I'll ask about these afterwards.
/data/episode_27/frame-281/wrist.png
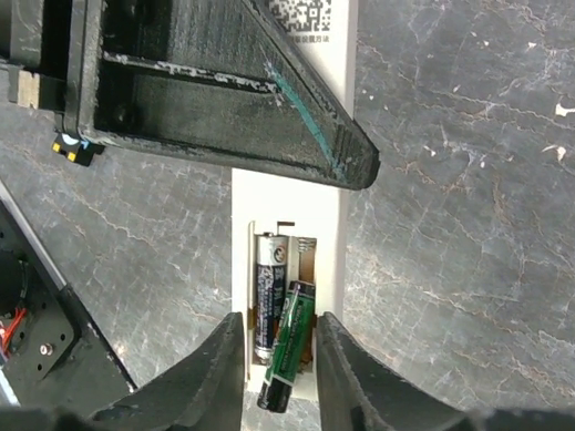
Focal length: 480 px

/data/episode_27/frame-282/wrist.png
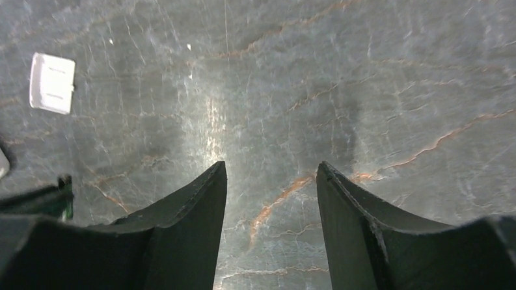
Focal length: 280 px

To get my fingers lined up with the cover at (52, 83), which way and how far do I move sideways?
I'd say 7.8 inches left.
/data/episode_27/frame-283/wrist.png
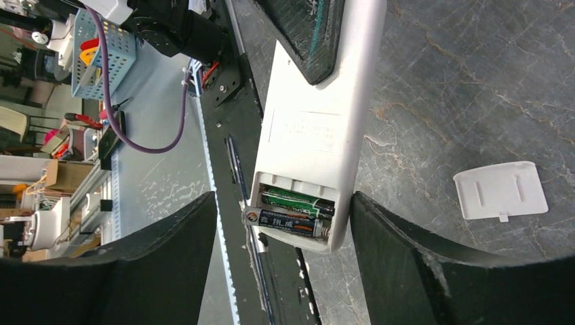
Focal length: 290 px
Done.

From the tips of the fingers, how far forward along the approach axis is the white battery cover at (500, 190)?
That'd be 1.3 inches.
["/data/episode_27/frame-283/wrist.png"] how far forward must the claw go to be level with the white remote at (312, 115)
1.1 inches.
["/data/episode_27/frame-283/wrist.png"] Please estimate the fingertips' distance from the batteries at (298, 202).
The gap is 0.3 inches.
